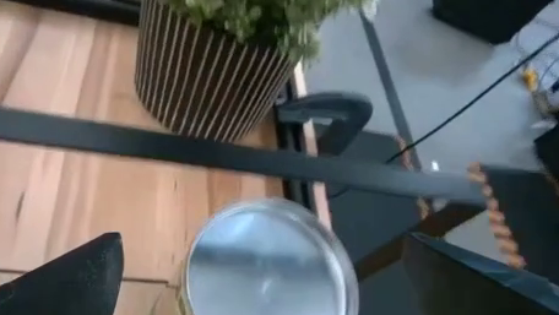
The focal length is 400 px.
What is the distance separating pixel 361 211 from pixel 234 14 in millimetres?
1243

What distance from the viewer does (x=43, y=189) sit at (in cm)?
26.8

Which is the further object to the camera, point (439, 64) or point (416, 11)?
point (416, 11)

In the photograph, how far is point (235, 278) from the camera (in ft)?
0.455

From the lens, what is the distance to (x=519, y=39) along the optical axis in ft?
8.824

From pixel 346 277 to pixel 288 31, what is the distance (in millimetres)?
155

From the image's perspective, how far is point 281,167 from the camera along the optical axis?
12.8 cm

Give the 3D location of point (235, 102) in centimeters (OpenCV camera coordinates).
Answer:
(-3.5, -4.3, 31.1)

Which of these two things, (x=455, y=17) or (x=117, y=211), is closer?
(x=117, y=211)

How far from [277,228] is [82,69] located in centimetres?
27.2

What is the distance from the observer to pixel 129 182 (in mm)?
297

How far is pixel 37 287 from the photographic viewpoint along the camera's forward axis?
65mm

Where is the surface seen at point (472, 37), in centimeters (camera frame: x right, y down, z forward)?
(113.6, -71.0, 253.5)

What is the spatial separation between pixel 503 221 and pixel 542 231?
0.626ft

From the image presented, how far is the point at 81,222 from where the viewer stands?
0.266m

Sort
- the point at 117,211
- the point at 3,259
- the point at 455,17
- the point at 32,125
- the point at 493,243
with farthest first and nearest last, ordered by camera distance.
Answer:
the point at 455,17
the point at 493,243
the point at 117,211
the point at 3,259
the point at 32,125

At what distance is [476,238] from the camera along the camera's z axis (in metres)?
1.584

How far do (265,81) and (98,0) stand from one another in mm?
199

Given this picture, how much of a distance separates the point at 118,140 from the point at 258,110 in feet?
0.763

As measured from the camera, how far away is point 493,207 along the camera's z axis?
1708 millimetres

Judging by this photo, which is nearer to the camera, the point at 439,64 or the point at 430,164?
the point at 430,164

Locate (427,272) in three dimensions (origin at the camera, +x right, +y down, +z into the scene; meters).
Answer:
(0.036, 0.028, 0.100)

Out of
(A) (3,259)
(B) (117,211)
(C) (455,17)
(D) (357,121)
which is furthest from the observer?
(C) (455,17)
